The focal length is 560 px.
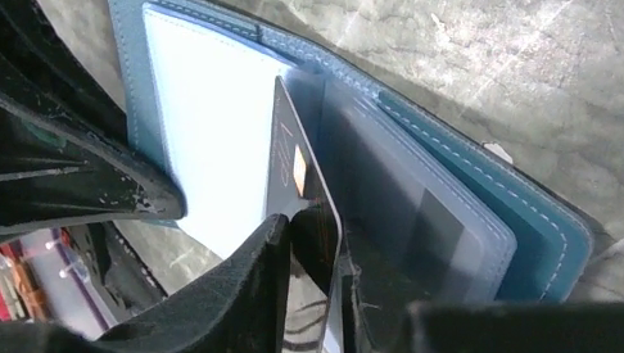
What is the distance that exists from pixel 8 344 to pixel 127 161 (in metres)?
0.180

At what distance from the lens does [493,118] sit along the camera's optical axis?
113 millimetres

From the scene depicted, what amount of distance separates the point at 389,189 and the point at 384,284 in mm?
41

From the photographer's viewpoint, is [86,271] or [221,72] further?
[86,271]

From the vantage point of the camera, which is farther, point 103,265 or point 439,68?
point 103,265

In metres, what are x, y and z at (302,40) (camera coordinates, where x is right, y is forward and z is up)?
(-0.002, 0.149, 0.037)

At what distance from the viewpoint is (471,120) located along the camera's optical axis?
11.8 centimetres

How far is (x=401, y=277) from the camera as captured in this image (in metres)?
0.097

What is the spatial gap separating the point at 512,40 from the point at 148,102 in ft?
0.432

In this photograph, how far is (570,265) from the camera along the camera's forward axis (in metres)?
0.107

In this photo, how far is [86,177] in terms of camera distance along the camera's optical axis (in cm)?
21.4

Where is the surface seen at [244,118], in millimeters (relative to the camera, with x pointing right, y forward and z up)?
(-20, 168, 17)

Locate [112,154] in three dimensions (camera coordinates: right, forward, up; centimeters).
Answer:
(-7.2, 20.4, 0.8)

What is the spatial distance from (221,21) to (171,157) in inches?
2.46

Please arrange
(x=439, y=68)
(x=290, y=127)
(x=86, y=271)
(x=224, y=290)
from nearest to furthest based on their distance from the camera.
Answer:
(x=224, y=290)
(x=439, y=68)
(x=290, y=127)
(x=86, y=271)

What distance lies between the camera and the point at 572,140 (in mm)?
101

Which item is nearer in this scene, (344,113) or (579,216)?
(579,216)

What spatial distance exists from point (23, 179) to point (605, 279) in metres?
0.201

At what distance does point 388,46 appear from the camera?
0.421 feet

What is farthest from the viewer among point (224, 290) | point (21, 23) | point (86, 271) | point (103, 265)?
point (86, 271)

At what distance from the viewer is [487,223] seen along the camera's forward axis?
0.108 m

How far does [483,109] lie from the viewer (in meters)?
0.114

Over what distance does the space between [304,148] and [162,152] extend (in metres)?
0.085
